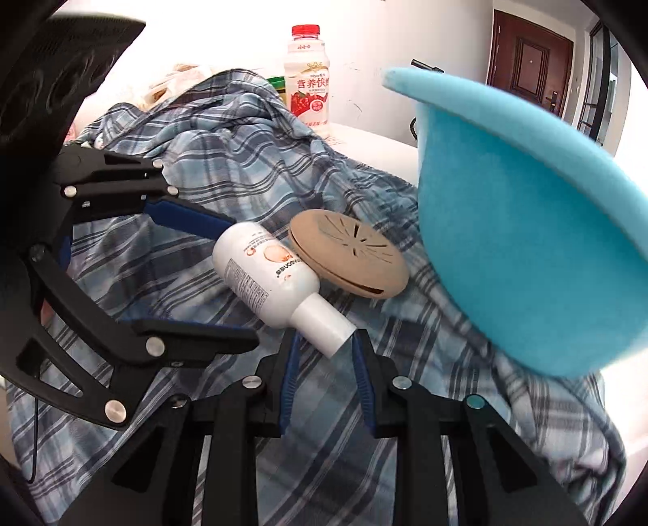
**Question:** What depth would a depth sensor at the camera report for the spot at x=384, y=420?
a) 10.5 cm
b) 6.3 cm
c) 17.6 cm
d) 29.4 cm
**Answer:** b

**Question:** the spot at x=163, y=314 vs the spot at x=280, y=86, which is further away
a) the spot at x=163, y=314
b) the spot at x=280, y=86
**Answer:** b

**Question:** What is the direct line distance between the spot at x=384, y=420 and the spot at x=123, y=266?
a) 30.3 cm
b) 52.8 cm
c) 17.4 cm
**Answer:** c

